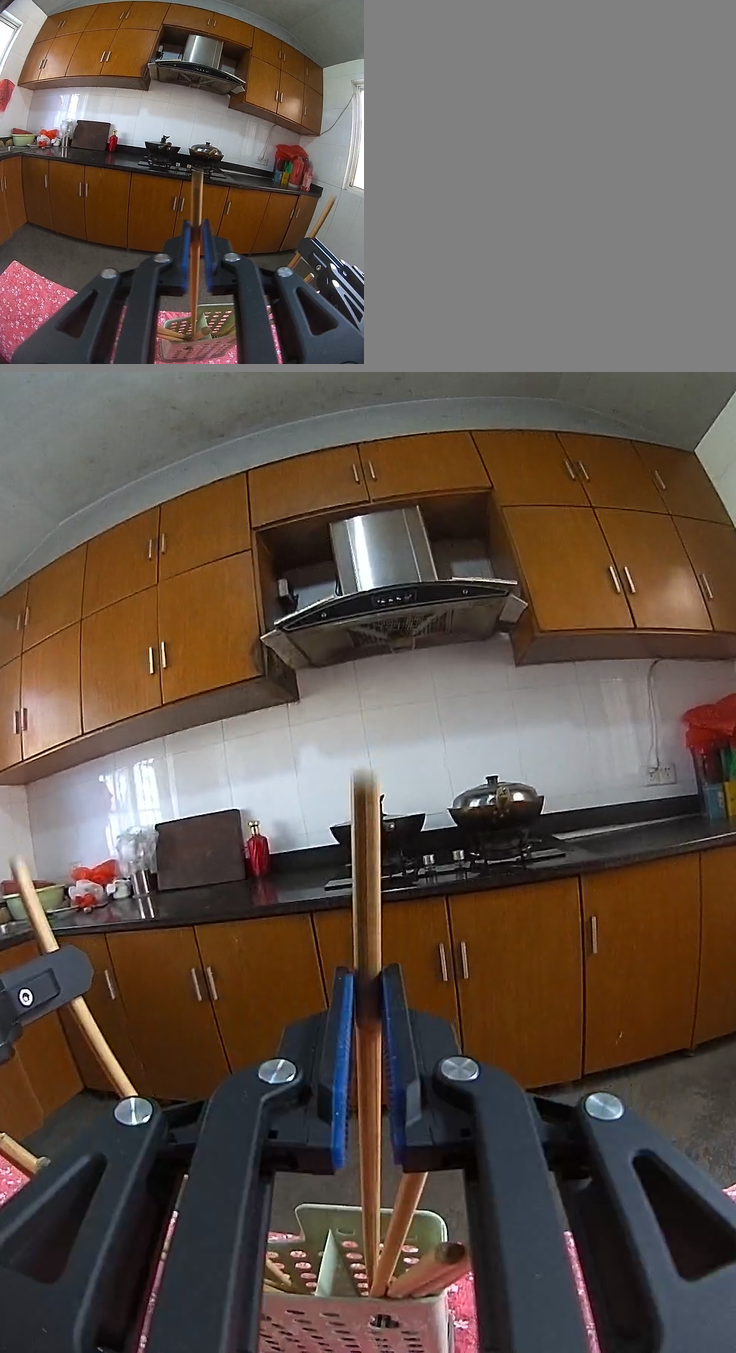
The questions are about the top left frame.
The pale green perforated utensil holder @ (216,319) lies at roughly 0.21 meters from the camera.
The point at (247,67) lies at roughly 1.28 meters from the camera.
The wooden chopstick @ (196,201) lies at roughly 0.10 meters from the camera.
